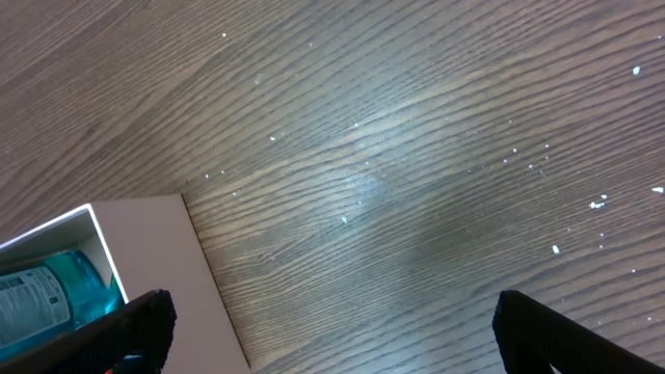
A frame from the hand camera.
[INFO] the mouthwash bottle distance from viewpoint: 0.310 m
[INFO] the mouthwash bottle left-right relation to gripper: Left
